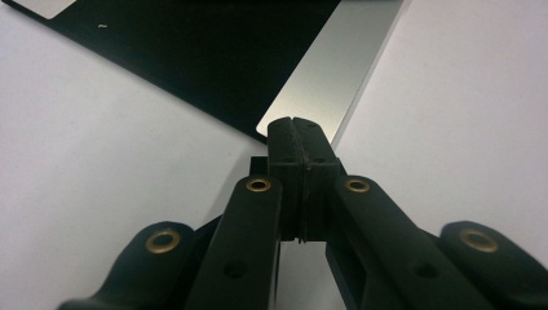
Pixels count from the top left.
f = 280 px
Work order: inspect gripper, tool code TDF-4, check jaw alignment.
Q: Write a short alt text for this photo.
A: A black gripper with its jaws together near a dark, silver-edged object on a white surface.
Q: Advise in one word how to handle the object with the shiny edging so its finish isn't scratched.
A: Gently
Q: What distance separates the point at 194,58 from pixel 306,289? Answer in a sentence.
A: It comes to 4.2 inches.
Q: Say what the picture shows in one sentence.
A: A black jointed gripper with brass-coloured rings at its joints points towards a flat-looking black object with silver areas, lying on a pale surface.
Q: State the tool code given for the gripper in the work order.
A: The gripper's tool code is TDF-4.
